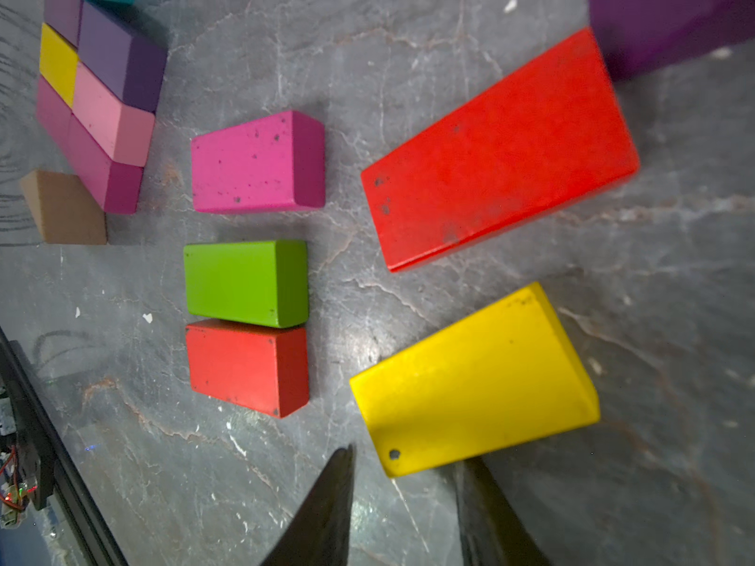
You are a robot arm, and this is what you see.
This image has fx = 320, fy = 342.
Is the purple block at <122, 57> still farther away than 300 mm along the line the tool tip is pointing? Nope.
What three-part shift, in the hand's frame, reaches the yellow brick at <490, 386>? Right by 20 mm, up by 32 mm, back by 4 mm.
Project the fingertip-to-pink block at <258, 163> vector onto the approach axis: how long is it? About 53 mm.
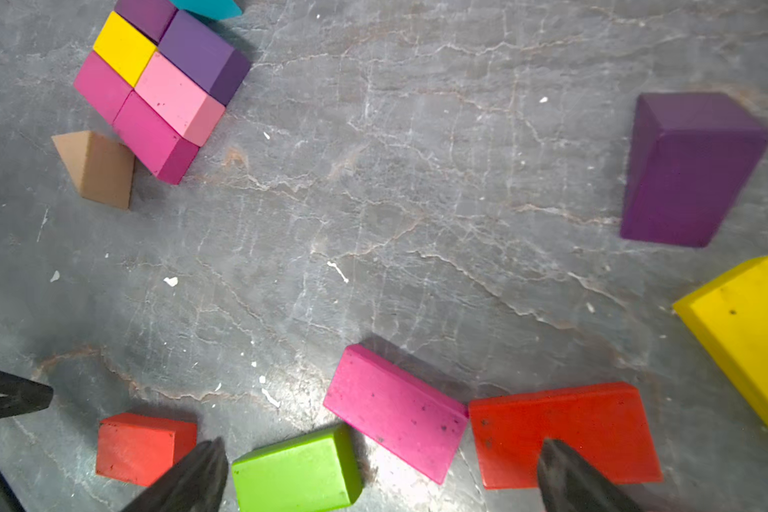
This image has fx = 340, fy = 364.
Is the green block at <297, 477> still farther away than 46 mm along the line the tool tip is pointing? Nope.
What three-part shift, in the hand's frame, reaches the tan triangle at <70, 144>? Left by 202 mm, up by 56 mm, forward by 161 mm.
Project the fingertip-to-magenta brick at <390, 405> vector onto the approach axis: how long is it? About 42 mm.
